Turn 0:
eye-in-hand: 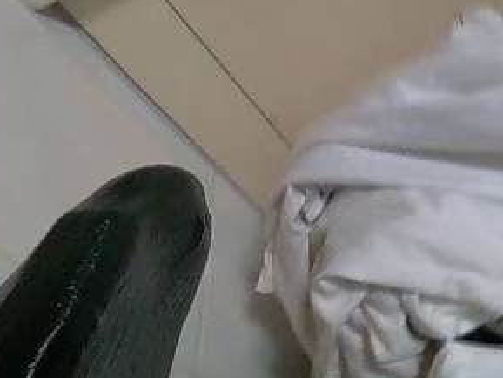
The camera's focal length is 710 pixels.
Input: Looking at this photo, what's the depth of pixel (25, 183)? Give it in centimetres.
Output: 38.3
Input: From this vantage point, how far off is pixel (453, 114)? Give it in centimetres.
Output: 32.6
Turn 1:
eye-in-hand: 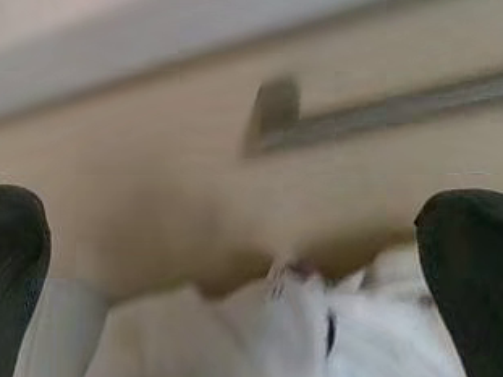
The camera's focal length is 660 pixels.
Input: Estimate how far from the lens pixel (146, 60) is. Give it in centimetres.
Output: 25.7
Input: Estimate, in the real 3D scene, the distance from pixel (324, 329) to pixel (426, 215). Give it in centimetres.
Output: 18.9
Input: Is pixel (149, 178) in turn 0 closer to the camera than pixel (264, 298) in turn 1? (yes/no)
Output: Yes.
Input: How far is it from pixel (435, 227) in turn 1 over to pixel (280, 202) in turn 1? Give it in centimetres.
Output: 27.7
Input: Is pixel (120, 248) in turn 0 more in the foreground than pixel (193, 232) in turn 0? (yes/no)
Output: Yes.
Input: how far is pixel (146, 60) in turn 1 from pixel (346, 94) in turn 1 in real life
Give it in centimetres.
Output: 8.3
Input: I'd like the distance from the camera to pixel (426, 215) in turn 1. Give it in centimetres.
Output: 10.7
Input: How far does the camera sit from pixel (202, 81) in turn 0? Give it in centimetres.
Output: 52.4
